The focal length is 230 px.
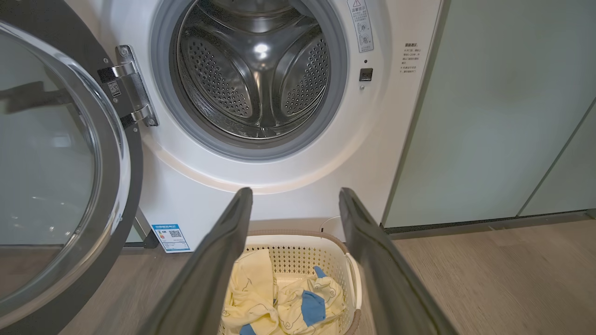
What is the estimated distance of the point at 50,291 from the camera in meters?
0.198

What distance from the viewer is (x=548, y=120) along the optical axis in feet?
1.500

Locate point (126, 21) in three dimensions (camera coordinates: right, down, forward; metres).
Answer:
(-0.256, -0.213, 0.327)

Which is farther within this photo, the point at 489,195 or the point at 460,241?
the point at 460,241

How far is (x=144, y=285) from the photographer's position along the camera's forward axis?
58.5cm

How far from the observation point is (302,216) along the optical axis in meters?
0.567

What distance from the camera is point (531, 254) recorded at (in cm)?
62.7

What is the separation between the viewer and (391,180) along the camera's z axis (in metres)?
0.517

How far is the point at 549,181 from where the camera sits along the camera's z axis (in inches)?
22.37

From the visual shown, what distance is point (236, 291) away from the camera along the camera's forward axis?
0.466 metres

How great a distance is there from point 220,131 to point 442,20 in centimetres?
43.3

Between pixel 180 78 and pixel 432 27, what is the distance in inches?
16.54

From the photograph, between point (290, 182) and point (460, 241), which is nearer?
point (290, 182)

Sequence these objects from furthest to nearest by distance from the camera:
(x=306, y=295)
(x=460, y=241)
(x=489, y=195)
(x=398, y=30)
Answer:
(x=460, y=241)
(x=489, y=195)
(x=306, y=295)
(x=398, y=30)

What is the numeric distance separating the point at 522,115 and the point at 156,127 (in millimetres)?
726

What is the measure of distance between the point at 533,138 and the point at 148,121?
2.622 feet

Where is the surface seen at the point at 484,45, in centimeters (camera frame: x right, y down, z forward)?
(30.9, -19.6, 36.3)

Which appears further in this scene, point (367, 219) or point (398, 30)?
point (398, 30)

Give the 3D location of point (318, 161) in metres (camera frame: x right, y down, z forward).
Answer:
(0.045, -0.003, 0.491)

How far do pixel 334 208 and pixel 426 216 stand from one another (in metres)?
0.259

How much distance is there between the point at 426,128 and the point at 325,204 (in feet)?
0.888

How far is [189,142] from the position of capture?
0.449m

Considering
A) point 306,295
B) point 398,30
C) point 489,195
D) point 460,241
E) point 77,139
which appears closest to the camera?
point 77,139
